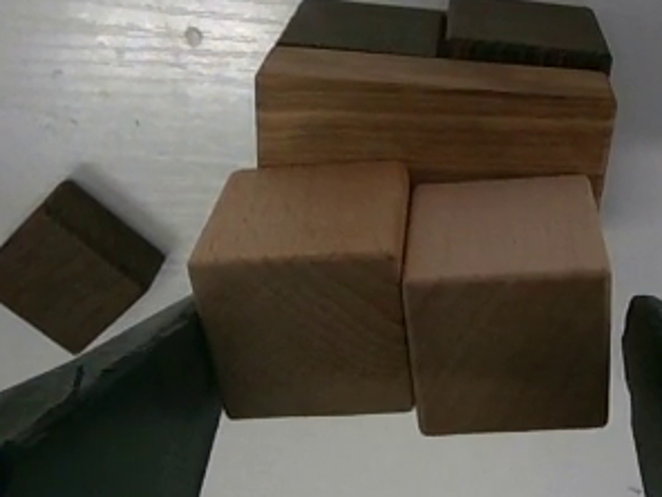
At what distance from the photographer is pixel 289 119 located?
14.6 cm

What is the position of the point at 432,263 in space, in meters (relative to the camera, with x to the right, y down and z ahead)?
(0.015, 0.002, 0.126)

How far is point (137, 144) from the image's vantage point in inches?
7.99

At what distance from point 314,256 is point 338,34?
0.05 meters

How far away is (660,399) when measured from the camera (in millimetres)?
121

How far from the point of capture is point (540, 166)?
14.4 cm

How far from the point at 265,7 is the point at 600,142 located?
0.08 metres

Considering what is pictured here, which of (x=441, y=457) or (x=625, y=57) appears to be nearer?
(x=625, y=57)

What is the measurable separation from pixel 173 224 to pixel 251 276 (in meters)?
0.09

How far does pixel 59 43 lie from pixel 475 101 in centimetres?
9.8

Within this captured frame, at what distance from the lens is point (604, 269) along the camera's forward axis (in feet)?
0.39

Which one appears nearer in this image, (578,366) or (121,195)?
(578,366)

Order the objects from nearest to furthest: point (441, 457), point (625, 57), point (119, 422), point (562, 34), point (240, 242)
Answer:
point (119, 422) → point (240, 242) → point (562, 34) → point (625, 57) → point (441, 457)

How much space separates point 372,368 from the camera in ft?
0.44

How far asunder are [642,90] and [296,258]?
0.308 feet

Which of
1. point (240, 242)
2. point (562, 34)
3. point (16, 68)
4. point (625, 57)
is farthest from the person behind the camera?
point (16, 68)

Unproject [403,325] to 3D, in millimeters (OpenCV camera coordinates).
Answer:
(11, 11, 130)

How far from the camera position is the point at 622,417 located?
0.741ft

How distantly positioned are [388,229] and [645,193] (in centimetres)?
8.7

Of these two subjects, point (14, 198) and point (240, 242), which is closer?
point (240, 242)

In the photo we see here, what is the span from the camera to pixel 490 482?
0.24 meters

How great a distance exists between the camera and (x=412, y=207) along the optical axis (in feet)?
0.47

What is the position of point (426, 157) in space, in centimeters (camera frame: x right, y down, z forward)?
(1.6, -1.5, 14.6)
